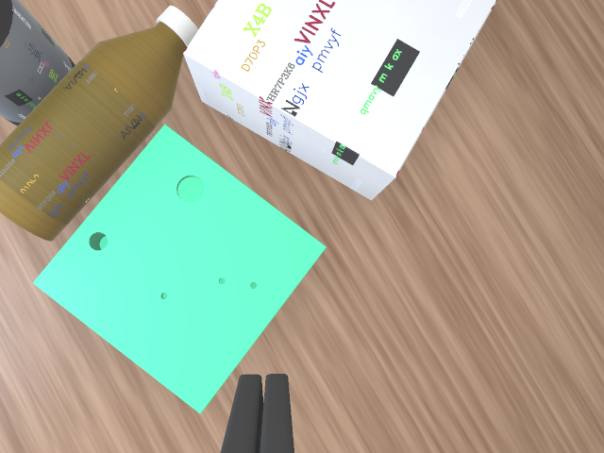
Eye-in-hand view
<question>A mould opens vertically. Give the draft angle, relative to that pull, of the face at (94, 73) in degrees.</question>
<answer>77</answer>
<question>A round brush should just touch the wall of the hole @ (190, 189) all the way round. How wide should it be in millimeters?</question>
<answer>19</answer>
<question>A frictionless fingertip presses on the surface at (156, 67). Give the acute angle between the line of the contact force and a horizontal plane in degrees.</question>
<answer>45</answer>
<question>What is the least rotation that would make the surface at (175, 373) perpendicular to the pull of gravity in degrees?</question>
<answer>0</answer>
